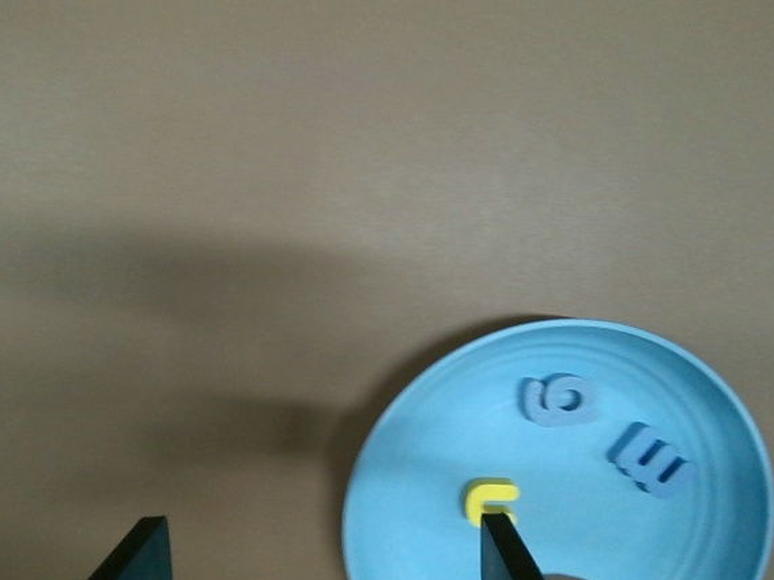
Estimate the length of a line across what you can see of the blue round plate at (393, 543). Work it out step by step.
Actual span ≈ 18.9 cm
Edges: (345, 504), (768, 459)
Span in pixels = sqrt((768 - 345)^2 + (504 - 459)^2) = 425 px
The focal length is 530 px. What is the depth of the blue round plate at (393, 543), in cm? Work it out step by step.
Distance from the camera = focal length * actual span / span in pixels = 530 * 18.9 / 425 = 23.6 cm
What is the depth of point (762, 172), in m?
0.24
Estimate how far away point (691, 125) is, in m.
0.24
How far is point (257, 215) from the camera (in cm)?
24.0
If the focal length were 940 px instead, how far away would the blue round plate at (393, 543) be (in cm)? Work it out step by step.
Distance from the camera = focal length * actual span / span in pixels = 940 * 18.9 / 425 = 41.8 cm
